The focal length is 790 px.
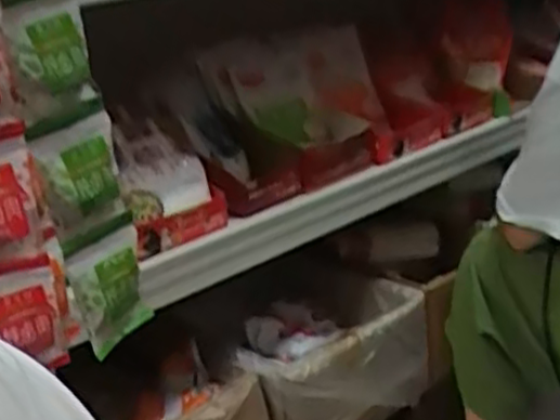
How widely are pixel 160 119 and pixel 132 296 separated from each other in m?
0.292

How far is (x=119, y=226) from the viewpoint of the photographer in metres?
0.799

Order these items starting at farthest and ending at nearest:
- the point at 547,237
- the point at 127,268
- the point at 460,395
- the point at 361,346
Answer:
the point at 460,395, the point at 361,346, the point at 547,237, the point at 127,268

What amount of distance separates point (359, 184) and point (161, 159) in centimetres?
34.2

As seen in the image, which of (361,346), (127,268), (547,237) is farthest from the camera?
(361,346)

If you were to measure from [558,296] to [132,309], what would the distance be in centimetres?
54.2

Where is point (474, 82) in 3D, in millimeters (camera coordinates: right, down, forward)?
(329, -215, 1349)

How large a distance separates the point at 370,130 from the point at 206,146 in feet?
0.851

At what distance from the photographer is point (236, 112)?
3.651 ft

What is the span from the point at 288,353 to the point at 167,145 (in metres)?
0.384

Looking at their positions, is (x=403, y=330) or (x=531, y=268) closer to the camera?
(x=531, y=268)

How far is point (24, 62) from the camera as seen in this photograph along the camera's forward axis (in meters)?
0.666

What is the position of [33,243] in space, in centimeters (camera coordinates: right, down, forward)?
(-22.0, 2.9, 70.4)

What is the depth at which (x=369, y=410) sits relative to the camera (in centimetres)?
118.5

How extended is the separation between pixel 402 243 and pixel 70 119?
90.8 cm

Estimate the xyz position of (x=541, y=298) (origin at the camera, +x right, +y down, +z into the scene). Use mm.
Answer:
(342, 116, 1048)

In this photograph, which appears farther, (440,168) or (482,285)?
(440,168)

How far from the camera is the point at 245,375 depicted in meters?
1.078

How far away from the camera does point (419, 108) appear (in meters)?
1.299

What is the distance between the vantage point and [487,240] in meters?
1.080

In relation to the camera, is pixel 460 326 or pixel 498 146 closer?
pixel 460 326

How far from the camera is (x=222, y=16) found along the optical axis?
1.091 metres

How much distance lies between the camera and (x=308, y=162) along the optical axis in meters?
1.142
